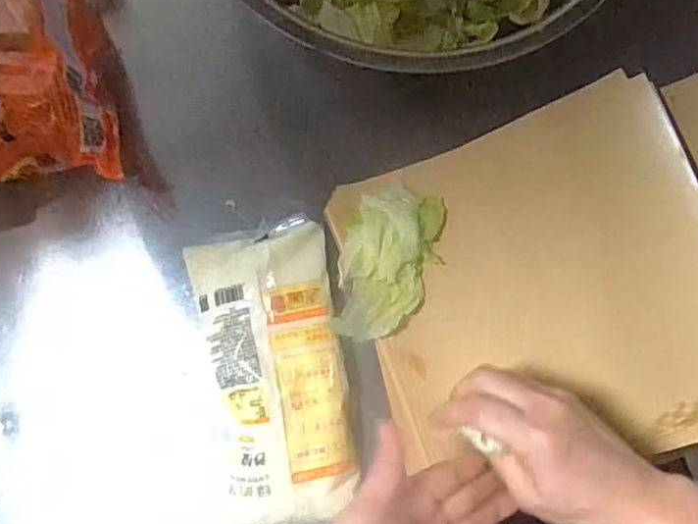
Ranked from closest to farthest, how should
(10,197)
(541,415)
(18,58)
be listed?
1. (541,415)
2. (18,58)
3. (10,197)

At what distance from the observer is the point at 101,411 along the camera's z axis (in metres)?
0.618

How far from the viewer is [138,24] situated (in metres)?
0.624

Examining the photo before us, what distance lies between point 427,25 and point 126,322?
41.2 cm

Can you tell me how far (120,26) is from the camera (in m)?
0.626

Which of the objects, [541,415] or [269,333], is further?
[269,333]

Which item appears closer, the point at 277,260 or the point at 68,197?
the point at 277,260

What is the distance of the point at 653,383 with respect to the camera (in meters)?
0.528

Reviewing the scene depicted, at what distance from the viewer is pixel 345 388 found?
527 millimetres

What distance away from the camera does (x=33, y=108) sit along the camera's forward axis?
496 millimetres

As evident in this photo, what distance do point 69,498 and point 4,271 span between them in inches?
8.56

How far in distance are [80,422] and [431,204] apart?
1.289 feet

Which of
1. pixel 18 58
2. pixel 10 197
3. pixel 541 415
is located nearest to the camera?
pixel 541 415

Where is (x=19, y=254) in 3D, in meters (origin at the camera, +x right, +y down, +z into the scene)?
(-0.301, -0.007, 0.585)

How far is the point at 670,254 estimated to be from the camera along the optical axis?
0.532 m

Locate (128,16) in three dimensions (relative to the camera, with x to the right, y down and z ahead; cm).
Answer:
(-21.6, -24.3, 62.3)

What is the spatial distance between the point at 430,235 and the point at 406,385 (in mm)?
133

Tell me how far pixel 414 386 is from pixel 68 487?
1.106 ft

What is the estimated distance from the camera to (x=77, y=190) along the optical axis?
1.962 feet

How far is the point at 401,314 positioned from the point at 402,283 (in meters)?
0.029

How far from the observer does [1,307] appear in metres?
0.587

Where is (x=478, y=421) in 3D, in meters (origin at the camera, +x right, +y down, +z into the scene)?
(0.089, 0.109, 0.417)

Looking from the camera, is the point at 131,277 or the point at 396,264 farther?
the point at 131,277
